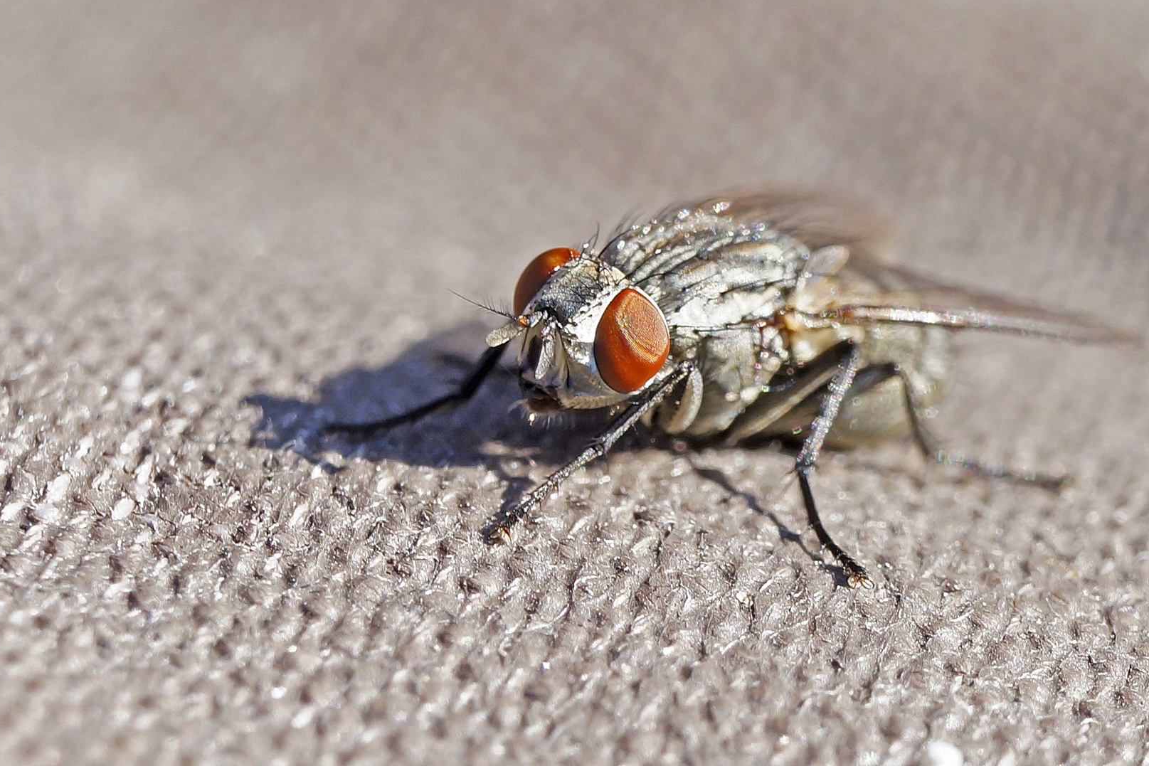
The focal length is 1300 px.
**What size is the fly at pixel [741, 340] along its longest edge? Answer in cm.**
1.1 cm

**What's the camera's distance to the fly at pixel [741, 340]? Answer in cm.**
1.7 cm

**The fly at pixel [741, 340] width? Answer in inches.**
0.2 in

